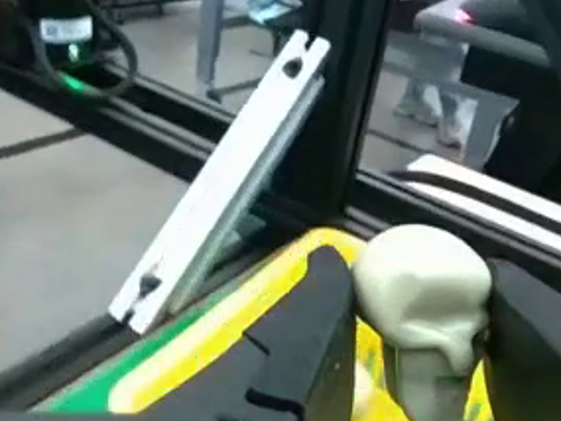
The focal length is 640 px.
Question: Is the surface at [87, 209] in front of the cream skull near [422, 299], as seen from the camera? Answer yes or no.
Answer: No

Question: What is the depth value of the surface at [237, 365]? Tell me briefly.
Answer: 70 millimeters from the camera.

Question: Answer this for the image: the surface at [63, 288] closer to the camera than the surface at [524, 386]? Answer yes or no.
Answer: No

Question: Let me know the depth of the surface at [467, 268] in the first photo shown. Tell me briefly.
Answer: Depth: 103 millimeters.

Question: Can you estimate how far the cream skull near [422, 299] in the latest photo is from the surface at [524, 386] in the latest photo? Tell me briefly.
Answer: Roughly 23 millimeters.

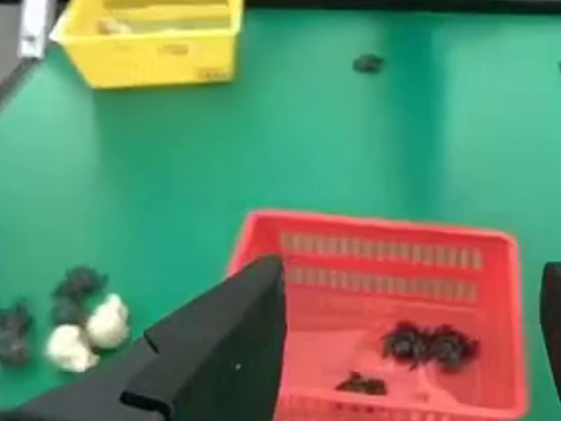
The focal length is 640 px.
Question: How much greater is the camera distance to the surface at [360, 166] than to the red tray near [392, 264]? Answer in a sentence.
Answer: The gap is 116 millimeters.

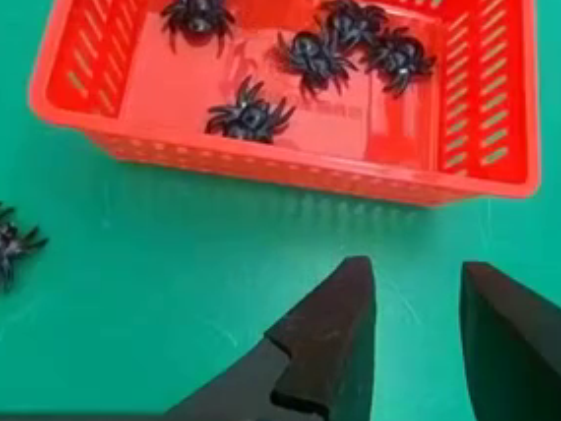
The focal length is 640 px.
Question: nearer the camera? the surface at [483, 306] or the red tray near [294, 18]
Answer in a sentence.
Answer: The surface at [483, 306] is in front.

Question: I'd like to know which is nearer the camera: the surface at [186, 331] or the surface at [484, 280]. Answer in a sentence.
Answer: The surface at [484, 280] is nearer.

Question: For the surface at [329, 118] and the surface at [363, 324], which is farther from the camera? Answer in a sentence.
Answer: The surface at [329, 118] is further.

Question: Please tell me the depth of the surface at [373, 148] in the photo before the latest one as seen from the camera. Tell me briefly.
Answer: Looks like 504 millimeters.

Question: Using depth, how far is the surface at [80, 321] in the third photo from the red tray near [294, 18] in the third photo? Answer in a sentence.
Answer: That's roughly 141 millimeters.

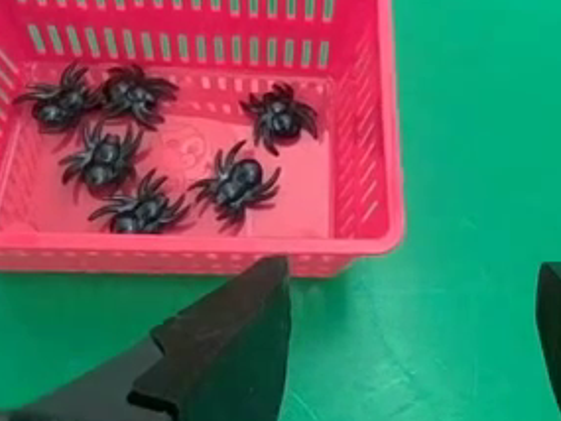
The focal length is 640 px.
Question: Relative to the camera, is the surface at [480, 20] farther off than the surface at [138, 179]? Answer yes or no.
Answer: Yes

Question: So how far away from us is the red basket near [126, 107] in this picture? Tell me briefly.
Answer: Around 254 millimeters.

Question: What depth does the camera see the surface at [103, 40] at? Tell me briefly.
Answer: Looks like 254 millimeters.

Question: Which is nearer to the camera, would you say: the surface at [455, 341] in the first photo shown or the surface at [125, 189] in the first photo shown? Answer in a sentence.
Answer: I'd say the surface at [455, 341] in the first photo shown.

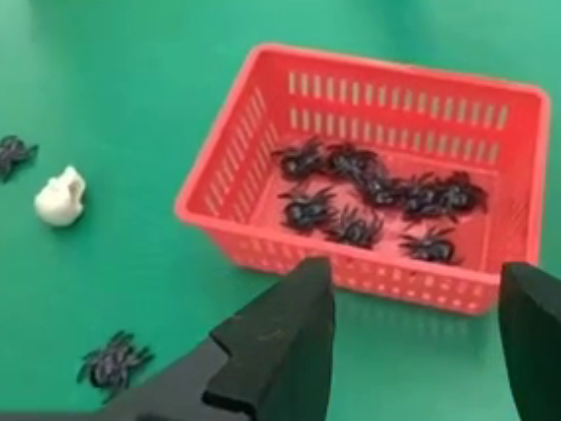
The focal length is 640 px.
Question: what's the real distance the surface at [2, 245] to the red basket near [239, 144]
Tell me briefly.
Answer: Around 136 millimeters.

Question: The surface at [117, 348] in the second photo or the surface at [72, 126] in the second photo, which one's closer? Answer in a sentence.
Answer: The surface at [117, 348] in the second photo is in front.

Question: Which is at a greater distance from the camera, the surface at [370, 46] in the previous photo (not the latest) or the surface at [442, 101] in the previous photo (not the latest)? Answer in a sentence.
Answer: The farther one is the surface at [442, 101] in the previous photo (not the latest).

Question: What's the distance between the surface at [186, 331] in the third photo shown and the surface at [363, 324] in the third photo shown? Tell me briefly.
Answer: Straight line: 148 millimeters.

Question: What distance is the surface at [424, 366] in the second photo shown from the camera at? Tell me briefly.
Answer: Looks like 354 millimeters.

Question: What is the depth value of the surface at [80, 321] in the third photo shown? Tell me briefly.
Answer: About 219 millimeters from the camera.

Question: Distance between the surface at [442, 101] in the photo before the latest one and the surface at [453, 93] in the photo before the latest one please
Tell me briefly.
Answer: Roughly 7 millimeters.

